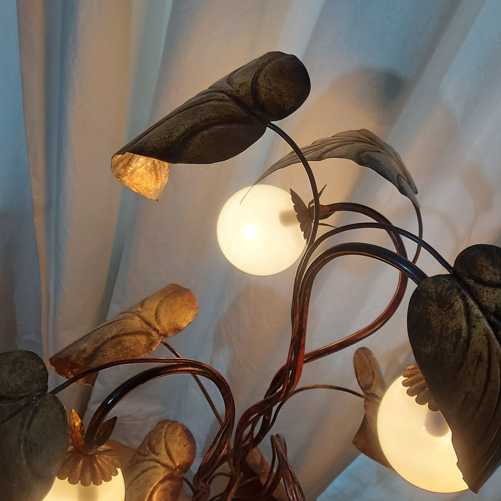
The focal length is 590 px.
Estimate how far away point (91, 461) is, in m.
0.601
